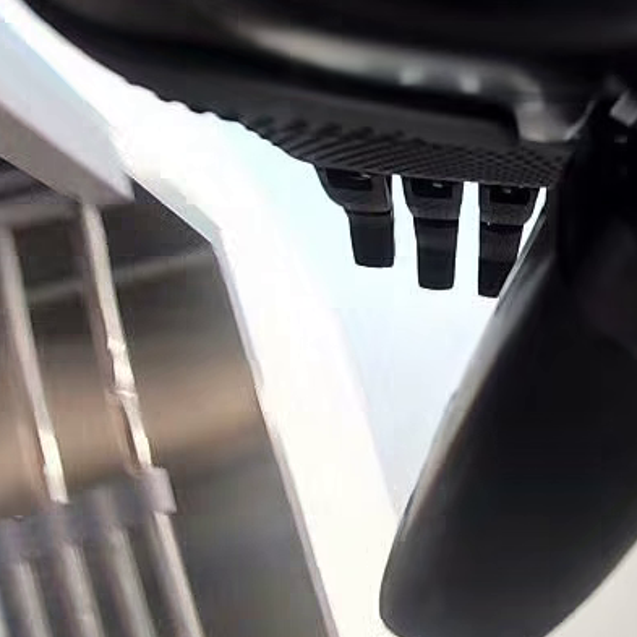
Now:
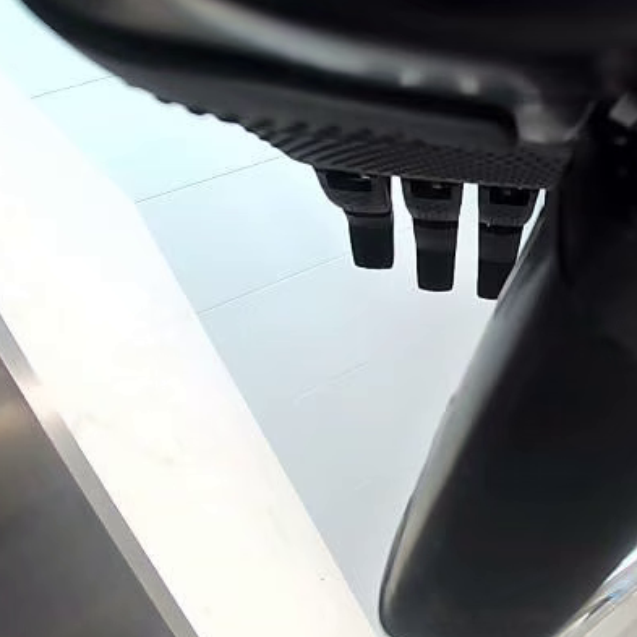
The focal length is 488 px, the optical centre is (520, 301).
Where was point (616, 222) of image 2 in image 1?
on the gripper
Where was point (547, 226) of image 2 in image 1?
on the gripper
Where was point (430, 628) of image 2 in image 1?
on the gripper
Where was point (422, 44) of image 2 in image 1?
on the gripper
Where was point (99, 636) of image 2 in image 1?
[258, 604]
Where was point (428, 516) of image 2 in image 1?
on the gripper
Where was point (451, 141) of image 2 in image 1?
on the gripper
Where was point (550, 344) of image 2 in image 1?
on the gripper
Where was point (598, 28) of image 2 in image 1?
on the gripper
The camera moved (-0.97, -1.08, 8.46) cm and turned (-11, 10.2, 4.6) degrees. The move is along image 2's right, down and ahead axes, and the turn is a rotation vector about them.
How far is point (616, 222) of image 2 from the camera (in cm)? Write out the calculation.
Match in image 1: it moves with the camera, so can't triangulate
Estimated depth ≈ 5.4 cm
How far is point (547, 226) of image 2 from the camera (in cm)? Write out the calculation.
Match in image 1: it moves with the camera, so can't triangulate
Estimated depth ≈ 6.2 cm
